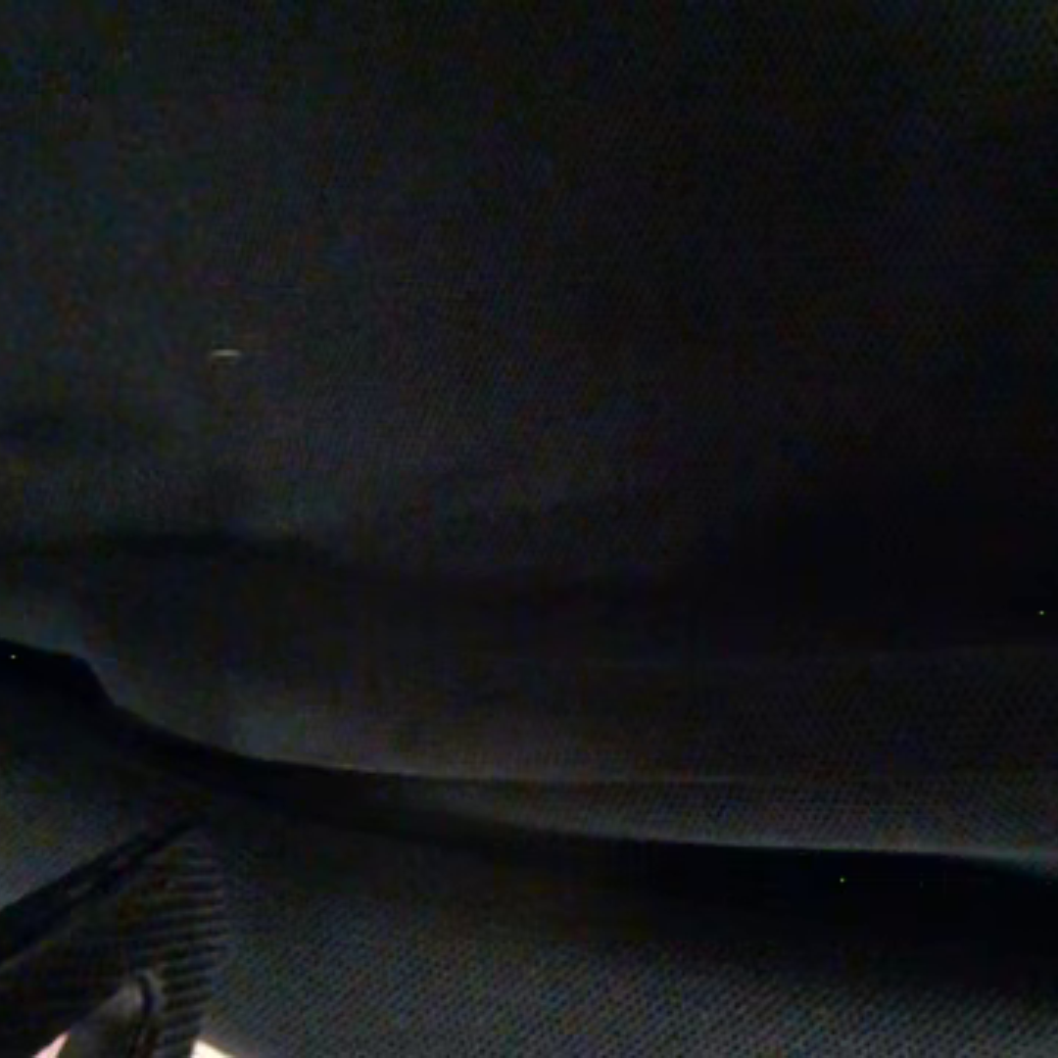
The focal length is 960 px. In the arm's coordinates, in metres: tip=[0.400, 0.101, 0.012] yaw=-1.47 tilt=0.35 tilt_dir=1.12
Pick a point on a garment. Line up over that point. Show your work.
Garment: pixel (659, 465)
Going straight down, the gripper lands at: (713, 796)
Gap right in the image ≈ -0.008 m
Gap up in the image ≈ 0.037 m
Image right, in the arm's axes = (cos(yaw), sin(yaw)) = (cos(-1.47), sin(-1.47)) = (0.101, -0.995)
Image up, in the arm's axes = (-sin(yaw), cos(yaw)) = (0.995, 0.101)
Move = gap right * image right + gap up * image up = -0.008 * (0.101, -0.995) + 0.037 * (0.995, 0.101) = (0.036, 0.012) m
New position = tip + move = (0.400, 0.101) + (0.036, 0.012) = (0.436, 0.113) m
Length of the move = sqrt(0.036^2 + 0.012^2) = 0.038 m
Lined up before moving (within 0.02 m)? 0.038 >= 0.02, so no
